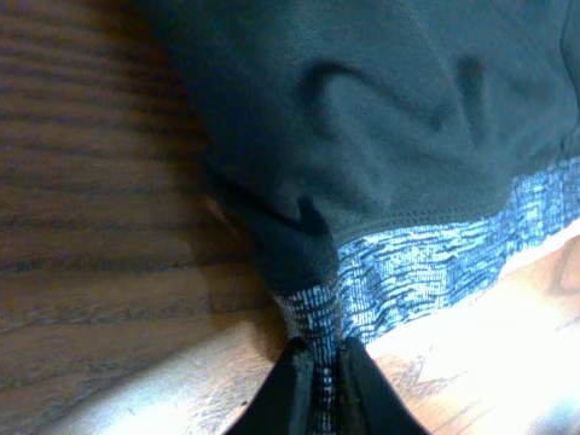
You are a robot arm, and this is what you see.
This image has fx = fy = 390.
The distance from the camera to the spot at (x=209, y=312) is 10 cm.
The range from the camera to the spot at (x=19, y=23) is 7 cm.
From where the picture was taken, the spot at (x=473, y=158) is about 14 cm away.
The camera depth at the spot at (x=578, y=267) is 25 cm.
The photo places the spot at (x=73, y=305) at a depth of 8 cm.
